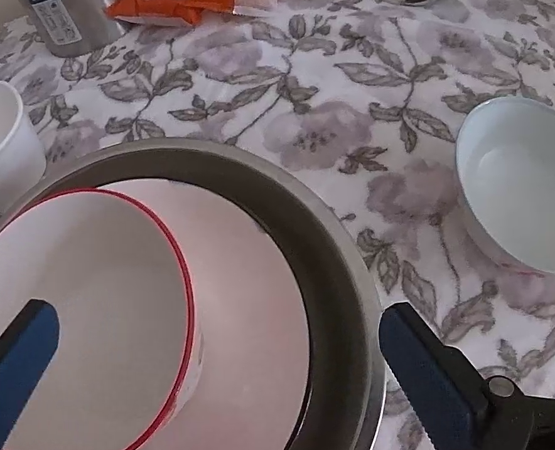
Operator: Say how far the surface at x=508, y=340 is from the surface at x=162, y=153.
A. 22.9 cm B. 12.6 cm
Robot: A
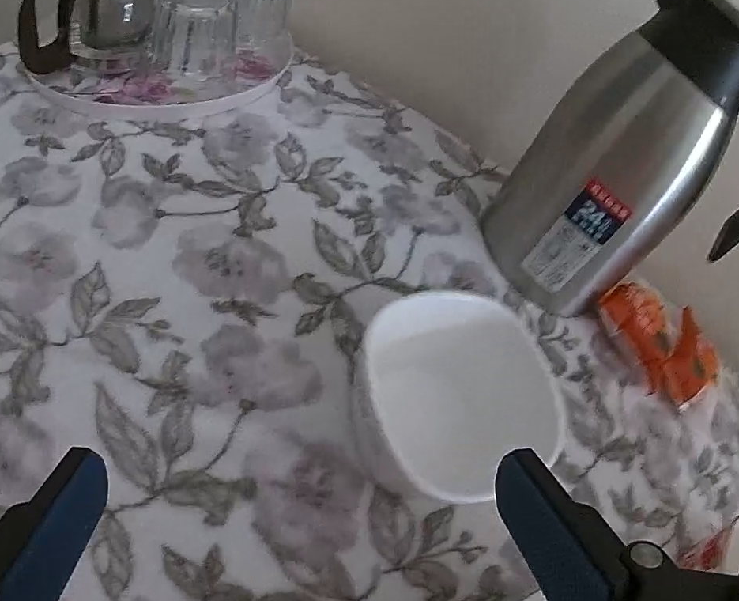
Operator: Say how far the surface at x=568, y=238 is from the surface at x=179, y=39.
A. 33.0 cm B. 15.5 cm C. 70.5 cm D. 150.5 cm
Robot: A
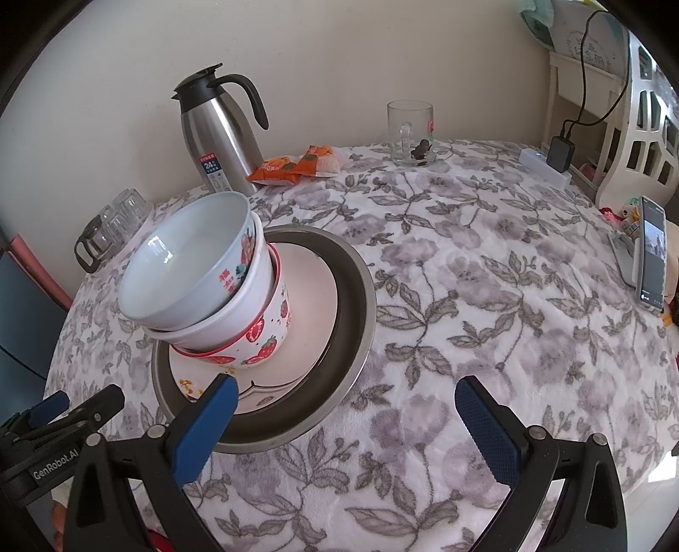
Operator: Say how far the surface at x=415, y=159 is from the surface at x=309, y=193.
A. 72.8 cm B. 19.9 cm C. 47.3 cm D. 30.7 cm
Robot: B
